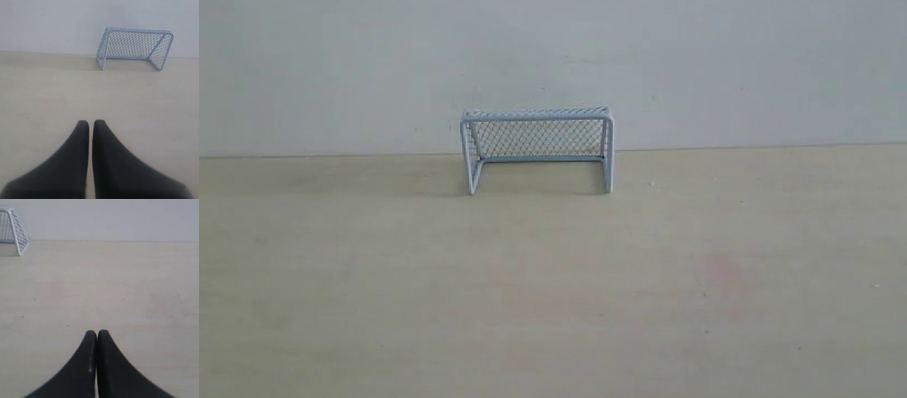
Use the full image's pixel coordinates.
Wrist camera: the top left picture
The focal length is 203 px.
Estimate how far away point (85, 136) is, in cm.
9.5
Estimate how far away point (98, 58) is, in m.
0.650
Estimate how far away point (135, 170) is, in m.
0.066
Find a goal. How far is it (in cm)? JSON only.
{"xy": [134, 46], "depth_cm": 68.8}
